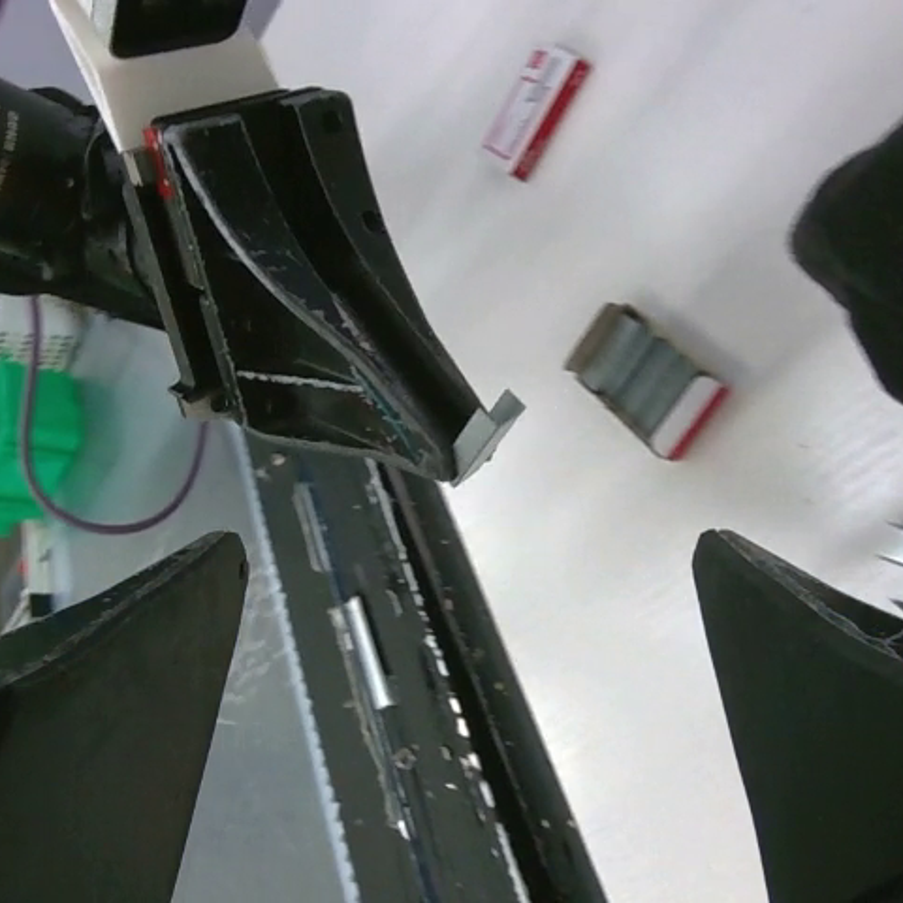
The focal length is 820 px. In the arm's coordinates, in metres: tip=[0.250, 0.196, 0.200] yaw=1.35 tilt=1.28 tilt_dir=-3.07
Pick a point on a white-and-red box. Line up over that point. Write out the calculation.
White-and-red box: at (554, 74)
Spot straight below the gripper: (858, 608)
Error right in the picture ≈ -0.114 m
Error up in the picture ≈ 0.283 m
Picture right, in the arm's axes = (cos(yaw), sin(yaw)) = (cos(1.35), sin(1.35)) = (0.219, 0.976)
Picture up, in the arm's axes = (-sin(yaw), cos(yaw)) = (-0.976, 0.219)
Move = error right × picture right + error up × picture up = -0.114 × (0.219, 0.976) + 0.283 × (-0.976, 0.219) = (-0.301, -0.049) m
Goal = tip + move = (0.250, 0.196) + (-0.301, -0.049) = (-0.051, 0.147) m
Distance to move = √((-0.301)² + (-0.049)²) = 0.305 m
Lined up already (within 0.02 m)? 0.305 ≥ 0.02, so no
